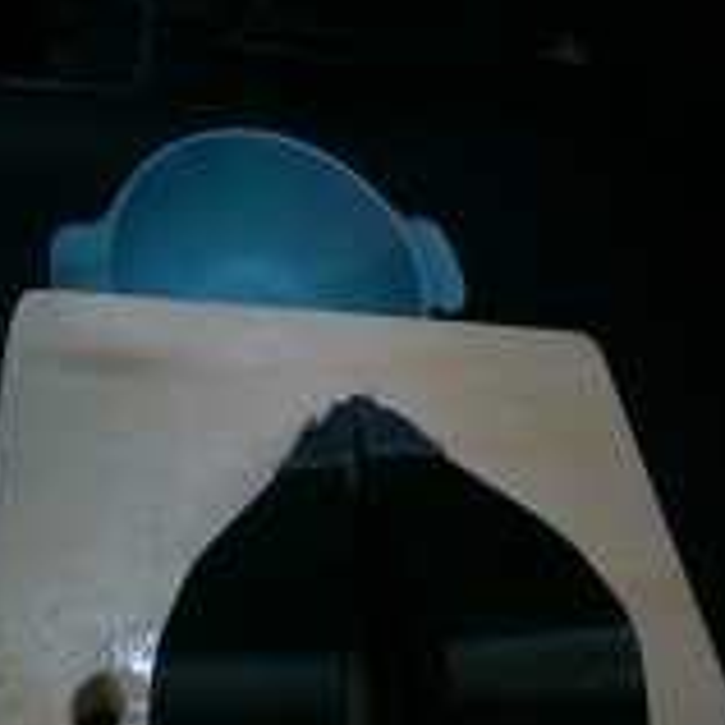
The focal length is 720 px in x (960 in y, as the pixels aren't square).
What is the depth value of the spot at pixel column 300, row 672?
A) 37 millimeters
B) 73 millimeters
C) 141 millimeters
B
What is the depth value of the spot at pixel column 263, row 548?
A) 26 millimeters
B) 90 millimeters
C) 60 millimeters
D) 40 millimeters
B
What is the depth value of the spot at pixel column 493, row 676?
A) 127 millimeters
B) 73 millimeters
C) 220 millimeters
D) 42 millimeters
B
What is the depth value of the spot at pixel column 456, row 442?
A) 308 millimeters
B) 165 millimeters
B
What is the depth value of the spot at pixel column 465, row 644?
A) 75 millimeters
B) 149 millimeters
A
